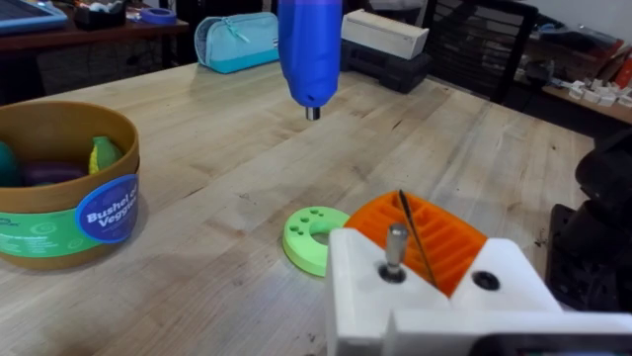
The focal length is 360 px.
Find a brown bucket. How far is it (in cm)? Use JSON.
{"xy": [66, 123], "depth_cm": 34.0}
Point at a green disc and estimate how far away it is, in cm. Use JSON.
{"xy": [314, 221], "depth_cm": 37.4}
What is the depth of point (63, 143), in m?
0.35
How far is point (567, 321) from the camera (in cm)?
8.3
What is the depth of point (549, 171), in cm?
59.2
